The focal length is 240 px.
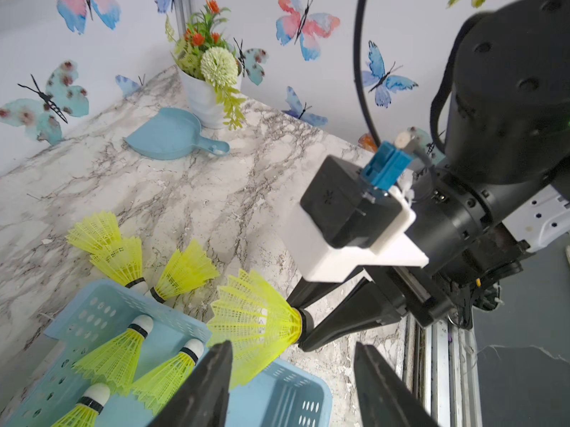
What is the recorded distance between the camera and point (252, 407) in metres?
0.302

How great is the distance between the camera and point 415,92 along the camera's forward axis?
0.555 m

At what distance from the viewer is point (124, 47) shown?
0.521 metres

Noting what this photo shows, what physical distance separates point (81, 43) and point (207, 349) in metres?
0.545

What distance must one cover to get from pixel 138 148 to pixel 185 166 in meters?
0.090

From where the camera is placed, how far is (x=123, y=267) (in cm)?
34.4

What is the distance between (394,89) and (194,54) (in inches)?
17.46

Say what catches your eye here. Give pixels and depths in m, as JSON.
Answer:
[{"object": "table", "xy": [205, 185], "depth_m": 0.476}]

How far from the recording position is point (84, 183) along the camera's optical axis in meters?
0.431

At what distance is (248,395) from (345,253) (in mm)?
307

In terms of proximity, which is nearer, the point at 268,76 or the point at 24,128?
the point at 24,128

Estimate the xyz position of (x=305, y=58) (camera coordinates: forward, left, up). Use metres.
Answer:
(0.594, -0.052, 0.357)

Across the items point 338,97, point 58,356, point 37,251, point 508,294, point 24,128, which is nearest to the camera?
point 58,356

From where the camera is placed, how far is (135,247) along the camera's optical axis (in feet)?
1.144

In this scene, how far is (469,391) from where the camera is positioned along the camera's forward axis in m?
0.352

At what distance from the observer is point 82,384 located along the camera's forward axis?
0.283 meters

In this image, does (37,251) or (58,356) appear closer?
(58,356)

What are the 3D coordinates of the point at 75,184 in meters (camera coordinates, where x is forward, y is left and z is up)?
(0.426, 0.362, 0.047)
